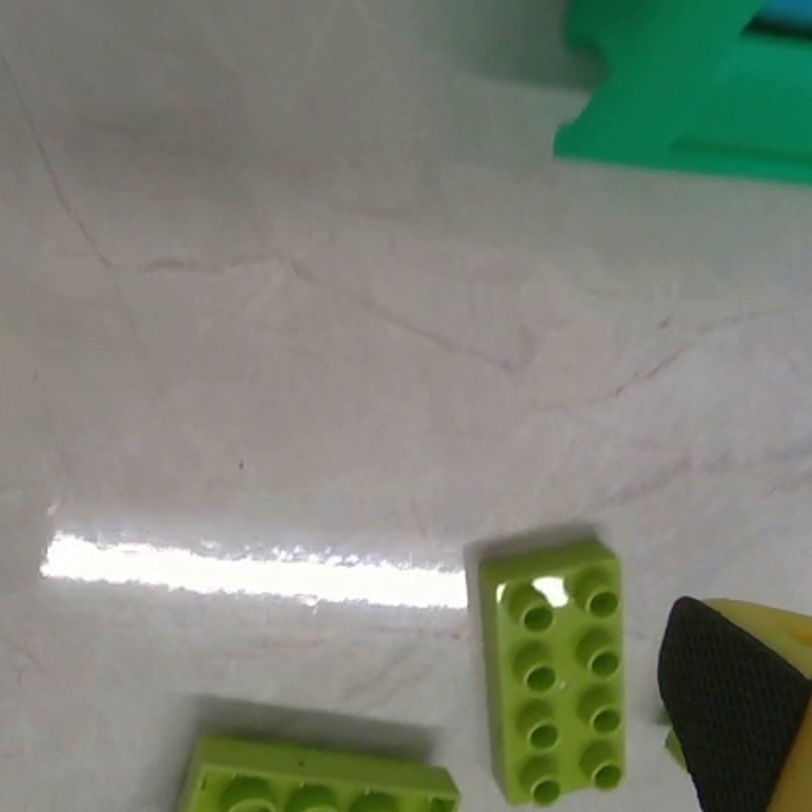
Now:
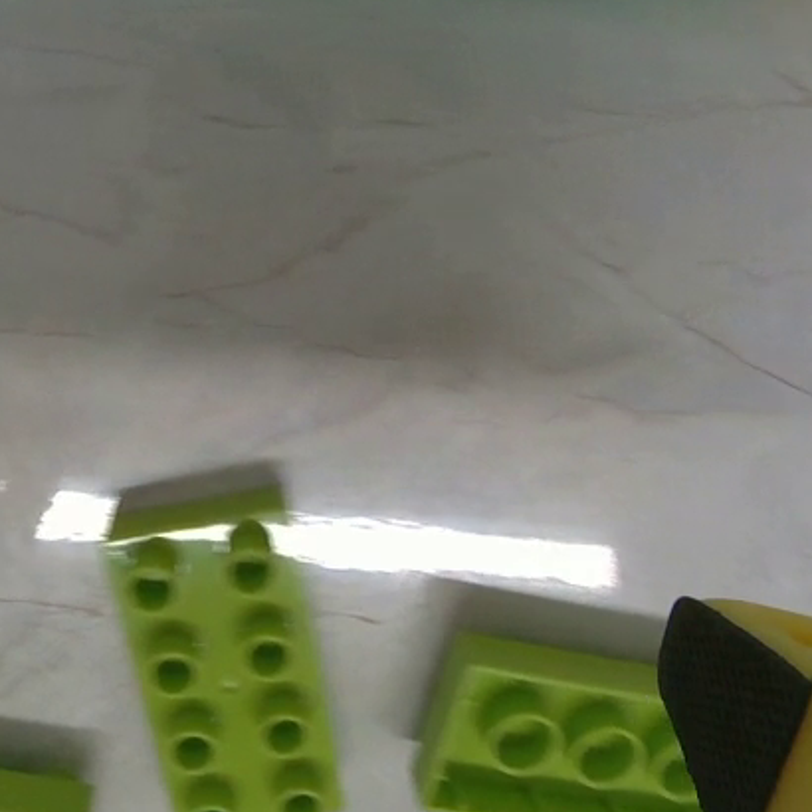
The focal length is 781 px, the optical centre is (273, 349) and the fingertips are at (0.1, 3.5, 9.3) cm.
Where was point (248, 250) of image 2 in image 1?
[598, 377]
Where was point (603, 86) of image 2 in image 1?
out of view
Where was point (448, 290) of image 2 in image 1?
[719, 404]
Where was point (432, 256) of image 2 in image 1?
[712, 381]
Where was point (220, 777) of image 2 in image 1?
[549, 756]
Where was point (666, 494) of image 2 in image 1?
out of view
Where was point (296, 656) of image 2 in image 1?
[622, 663]
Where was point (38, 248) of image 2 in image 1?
[462, 374]
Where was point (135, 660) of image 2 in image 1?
[493, 670]
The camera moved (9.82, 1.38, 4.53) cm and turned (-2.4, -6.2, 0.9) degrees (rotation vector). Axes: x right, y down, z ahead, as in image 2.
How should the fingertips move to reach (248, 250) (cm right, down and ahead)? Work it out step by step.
Match in image 1: (598, 377)
Lens distortion: small
With the camera's turn undone = (598, 377) rotated by (2.4, 6.2, -0.9) degrees = (702, 339)
Parallax in x = 702 - 248 = 454 px
Pixels from centre = 702 - 273 = 429 px
Depth = (focal length · move right - pixels from centre · move ahead) / parallax = (781 · 9.82 - 429 · 4.53) / 454 = (7669.42 - 1943.37) / 454 = 5726.05 / 454 = 12.6 cm
Right of the camera = (x - centre x) · depth / focal length = (248 - 273) · 12.6 / 781 = -0.4 cm
Down from the camera = (y - centre y) · depth / focal length = (250 - 349) · 12.6 / 781 = -1.6 cm
From the fingertips = (right, down, depth) - fingertips = (-0.4, -1.6, 12.6) - (0.1, 3.5, 9.3) = (-0.5, -5.1, 3.3) cm
Between the fingers? no
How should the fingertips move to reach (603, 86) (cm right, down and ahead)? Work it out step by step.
Match in image 1: out of view, so can't triangulate
Estimated depth ≈ 12.1 cm
Right of the camera = (x - centre x) · depth / focal length = (603 - 273) · 12.1 / 781 = 5.1 cm
Down from the camera = (y - centre y) · depth / focal length = (86 - 349) · 12.1 / 781 = -4.1 cm
From the fingertips = (right, down, depth) - fingertips = (5.1, -4.1, 12.1) - (0.1, 3.5, 9.3) = (5.0, -7.6, 2.8) cm
Between the fingers? no
